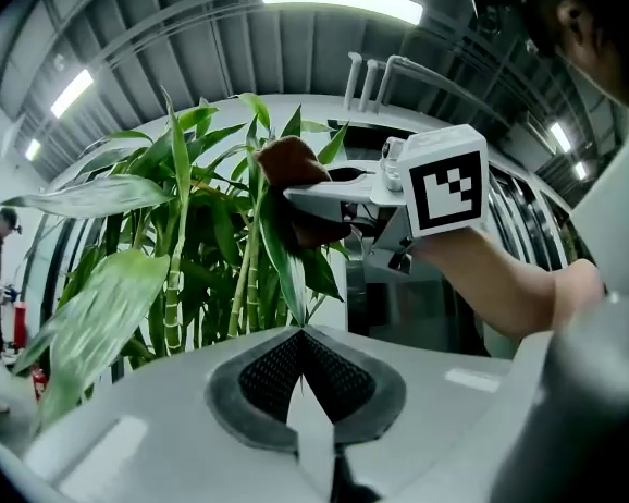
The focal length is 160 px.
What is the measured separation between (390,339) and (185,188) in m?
0.874

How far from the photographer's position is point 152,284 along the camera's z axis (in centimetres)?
9.6

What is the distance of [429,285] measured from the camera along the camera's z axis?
0.792m

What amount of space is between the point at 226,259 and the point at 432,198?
255mm

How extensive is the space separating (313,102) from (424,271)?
5.508 feet

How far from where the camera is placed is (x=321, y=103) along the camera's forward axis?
1.228m

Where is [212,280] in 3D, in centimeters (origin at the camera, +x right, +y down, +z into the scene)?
(-19.5, 5.7, 28.0)

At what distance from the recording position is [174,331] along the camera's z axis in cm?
14.2

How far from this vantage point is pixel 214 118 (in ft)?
3.591

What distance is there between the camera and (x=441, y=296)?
775 millimetres

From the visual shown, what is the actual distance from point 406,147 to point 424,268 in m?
0.913

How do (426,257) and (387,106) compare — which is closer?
(426,257)

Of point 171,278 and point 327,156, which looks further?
point 327,156

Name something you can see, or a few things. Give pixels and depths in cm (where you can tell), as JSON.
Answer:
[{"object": "cloth", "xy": [285, 168], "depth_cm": 15.6}, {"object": "hanging leaf", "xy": [278, 257]}]

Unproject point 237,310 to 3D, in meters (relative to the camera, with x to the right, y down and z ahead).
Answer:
(-0.104, 0.083, 0.205)

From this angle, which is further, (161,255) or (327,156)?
(327,156)

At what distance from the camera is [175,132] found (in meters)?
0.146

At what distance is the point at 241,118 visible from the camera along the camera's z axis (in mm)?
1085
